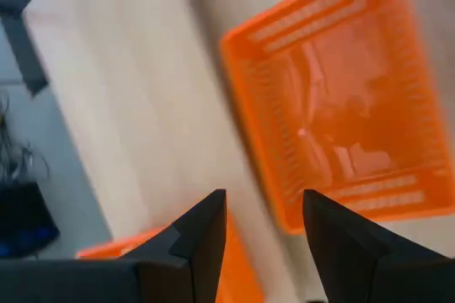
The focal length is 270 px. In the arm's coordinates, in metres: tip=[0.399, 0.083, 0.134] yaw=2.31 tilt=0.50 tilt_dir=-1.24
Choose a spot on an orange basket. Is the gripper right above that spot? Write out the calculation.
Orange basket: at (325, 62)
Spot straight below the gripper: (331, 153)
Gap right in the picture ≈ -0.007 m
Gap up in the picture ≈ 0.074 m
Picture right, in the arm's axes = (cos(yaw), sin(yaw)) = (cos(2.31), sin(2.31)) = (-0.674, 0.739)
Picture up, in the arm's axes = (-sin(yaw), cos(yaw)) = (-0.739, -0.674)
Move = gap right × picture right + gap up × picture up = -0.007 × (-0.674, 0.739) + 0.074 × (-0.739, -0.674) = (-0.050, -0.055) m
New position = tip + move = (0.399, 0.083) + (-0.050, -0.055) = (0.349, 0.028) m
Length of the move = √((-0.050)² + (-0.055)²) = 0.074 m
Lined up (within 0.02 m)? 0.074 ≥ 0.02, so no
